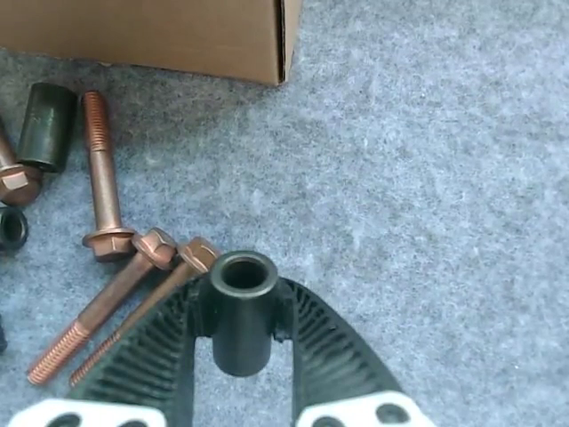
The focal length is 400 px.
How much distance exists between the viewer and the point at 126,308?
16.2cm

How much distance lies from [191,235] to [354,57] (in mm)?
106

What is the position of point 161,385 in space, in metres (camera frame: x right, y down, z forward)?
(-0.023, 0.036, 0.081)

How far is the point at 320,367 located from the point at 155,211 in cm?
11.0

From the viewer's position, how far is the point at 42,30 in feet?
0.541

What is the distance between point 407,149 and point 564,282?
79 mm

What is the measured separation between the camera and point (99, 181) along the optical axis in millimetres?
166

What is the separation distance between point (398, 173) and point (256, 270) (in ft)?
0.272

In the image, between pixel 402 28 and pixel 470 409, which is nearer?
pixel 470 409

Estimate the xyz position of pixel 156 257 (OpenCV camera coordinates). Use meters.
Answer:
(-0.046, 0.019, 0.154)

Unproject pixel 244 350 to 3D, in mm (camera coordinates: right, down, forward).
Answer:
(-9, 40, 114)

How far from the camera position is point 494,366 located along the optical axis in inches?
5.99

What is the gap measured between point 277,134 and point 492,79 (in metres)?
0.096

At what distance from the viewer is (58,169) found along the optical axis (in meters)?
0.169

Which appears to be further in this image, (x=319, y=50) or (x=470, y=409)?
(x=319, y=50)

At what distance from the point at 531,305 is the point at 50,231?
0.197 meters

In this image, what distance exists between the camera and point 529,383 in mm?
150

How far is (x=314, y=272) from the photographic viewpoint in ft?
0.533

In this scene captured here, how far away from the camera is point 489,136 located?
0.170 metres

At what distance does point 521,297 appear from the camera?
0.514ft
